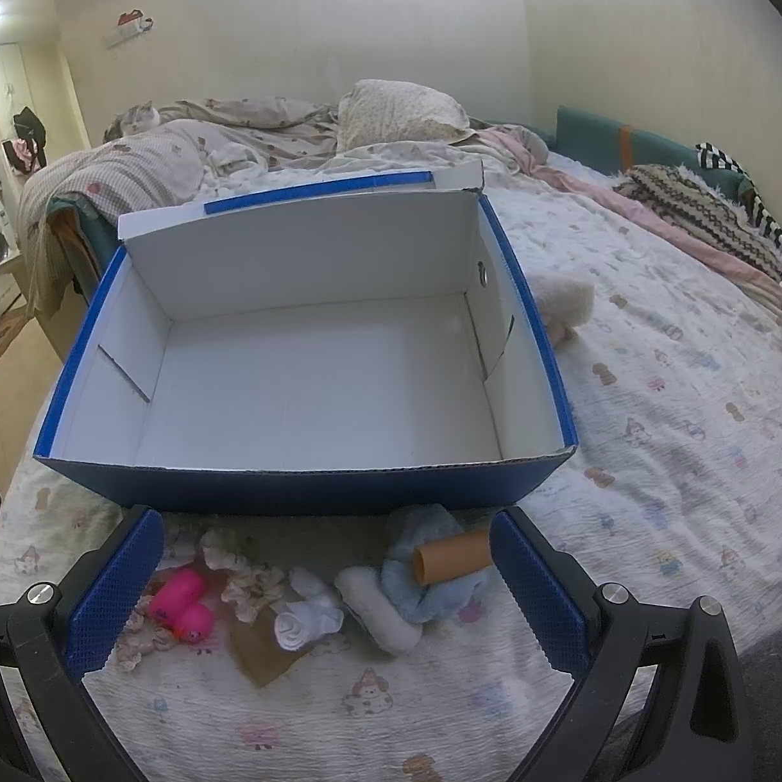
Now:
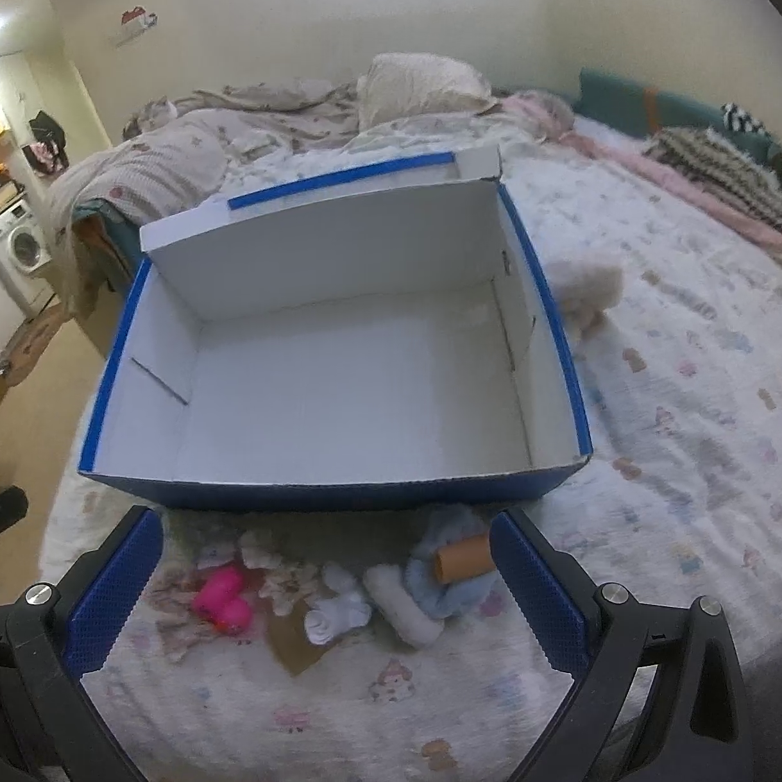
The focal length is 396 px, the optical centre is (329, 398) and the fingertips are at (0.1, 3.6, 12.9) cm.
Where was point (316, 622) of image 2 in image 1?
[288, 626]
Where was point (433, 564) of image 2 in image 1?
[413, 565]
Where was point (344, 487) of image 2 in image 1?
[322, 474]
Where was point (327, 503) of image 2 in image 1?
[298, 500]
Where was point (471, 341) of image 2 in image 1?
[444, 348]
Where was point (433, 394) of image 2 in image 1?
[406, 398]
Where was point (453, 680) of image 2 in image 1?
[434, 689]
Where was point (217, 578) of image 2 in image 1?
[176, 581]
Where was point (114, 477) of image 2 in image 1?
[72, 462]
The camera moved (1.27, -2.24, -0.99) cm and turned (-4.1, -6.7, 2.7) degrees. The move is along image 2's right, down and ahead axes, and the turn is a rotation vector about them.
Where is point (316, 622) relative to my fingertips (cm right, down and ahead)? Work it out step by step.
In image 1: (288, 626)
Lens distortion: significant, but it mostly cancels in the depth
Without the rotation = (288, 626) rotated by (4.1, 6.7, -2.7) degrees = (345, 589)
Parallax in y = 589 − 622 = -33 px
Pixels from centre = 589 − 398 = 191 px
Depth = (focal length × move down − pixels from centre × move ahead) ÷ parallax = (396 × (-2.24) − 191 × (-0.99)) ÷ (-33) = (-887.04 − (-189.09)) ÷ (-33) = -697.95 ÷ (-33) = 21.2 cm
Right of the camera ≈ -0.8 cm
Down from the camera ≈ 13.6 cm
Offset = (right, down, depth) − fingertips = (-0.8, 13.6, 21.2) − (0.1, 3.6, 12.9) = (-0.9, 10.0, 8.3) cm
Between the fingers? no
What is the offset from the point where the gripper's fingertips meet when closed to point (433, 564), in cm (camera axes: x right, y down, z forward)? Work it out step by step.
In image 1: (413, 565)
Lens distortion: too large to triangulate
Depth by eye ≈ 21.2 cm
Right of the camera ≈ 6.1 cm
Down from the camera ≈ 9.7 cm
Offset = (right, down, depth) − fingertips = (6.1, 9.7, 21.2) − (0.1, 3.6, 12.9) = (6.0, 6.1, 8.3) cm
Between the fingers? no
